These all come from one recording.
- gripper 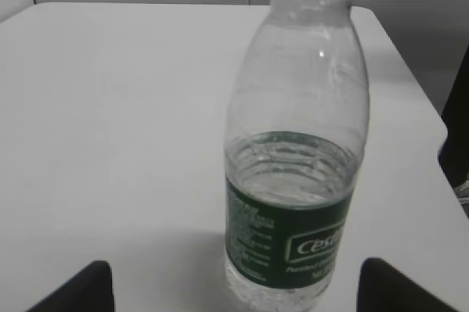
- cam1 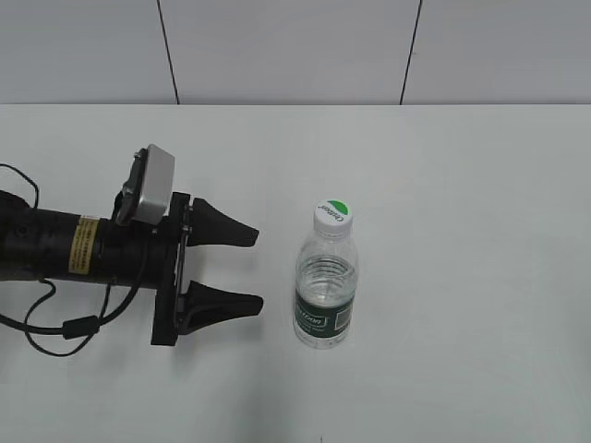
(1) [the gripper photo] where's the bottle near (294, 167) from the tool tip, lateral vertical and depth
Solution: right by 2.3 cm, up by 2.6 cm and forward by 3.9 cm
